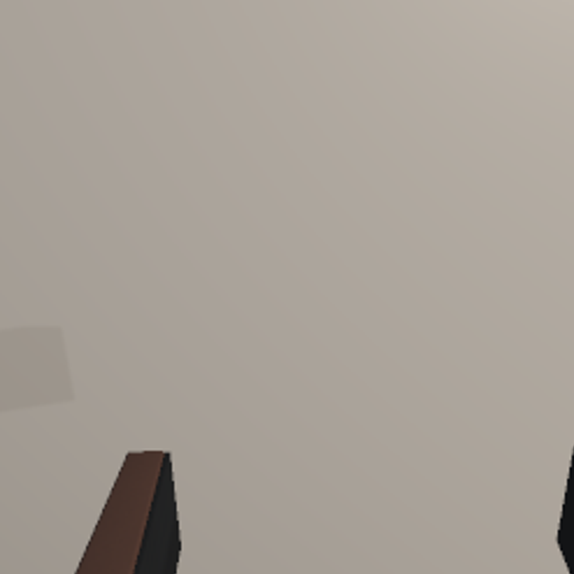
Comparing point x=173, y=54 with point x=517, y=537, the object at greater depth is point x=517, y=537.
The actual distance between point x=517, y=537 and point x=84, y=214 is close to 0.160 m.
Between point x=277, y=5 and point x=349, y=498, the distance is 0.144 m.
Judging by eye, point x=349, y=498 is 0.221 m from the camera.
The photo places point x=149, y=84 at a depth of 0.166 m.
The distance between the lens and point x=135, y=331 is 0.199 m.
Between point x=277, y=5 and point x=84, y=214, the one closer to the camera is point x=277, y=5.
